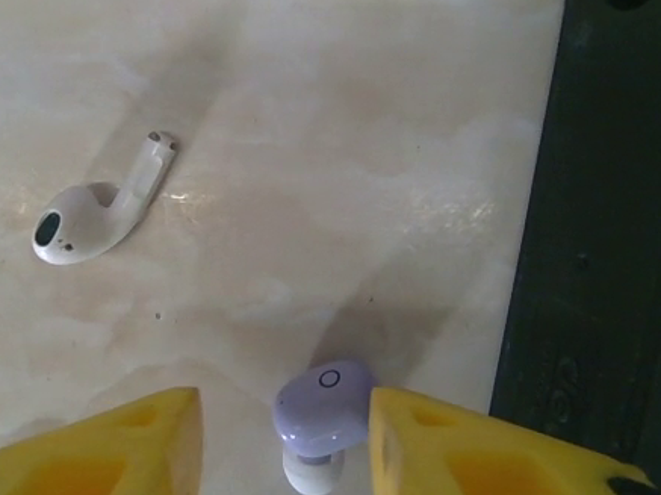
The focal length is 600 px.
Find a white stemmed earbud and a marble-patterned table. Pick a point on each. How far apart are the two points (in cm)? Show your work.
White stemmed earbud: at (94, 215), depth ≈ 11.3 cm
Marble-patterned table: at (406, 5), depth ≈ 11.9 cm
Gap in the image plane ≈ 7.3 cm
Depth gap = 11.9 - 11.3 = 0.6 cm
Straight-line distance = √(gap in the image plane² + depth gap²) = √(7.3² + 0.6²) = 7.3 cm
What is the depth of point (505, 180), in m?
0.120
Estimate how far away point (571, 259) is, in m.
0.105
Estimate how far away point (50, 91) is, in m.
0.122
